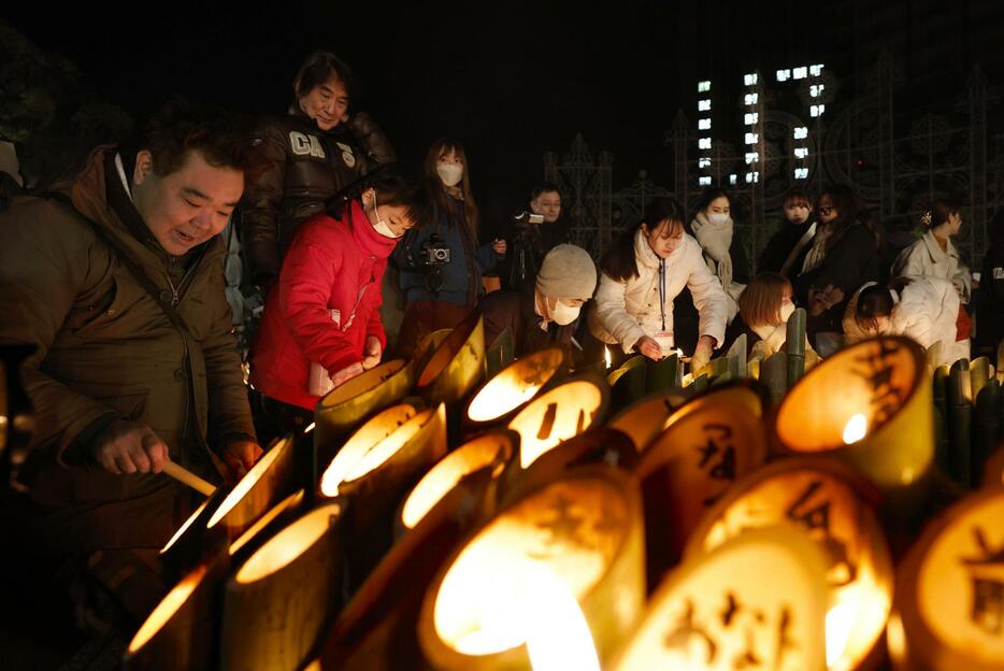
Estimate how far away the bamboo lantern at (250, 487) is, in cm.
115.3
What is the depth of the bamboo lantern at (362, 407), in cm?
125.3
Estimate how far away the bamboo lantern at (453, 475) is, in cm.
90.8
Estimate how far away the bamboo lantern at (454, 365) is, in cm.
140.3
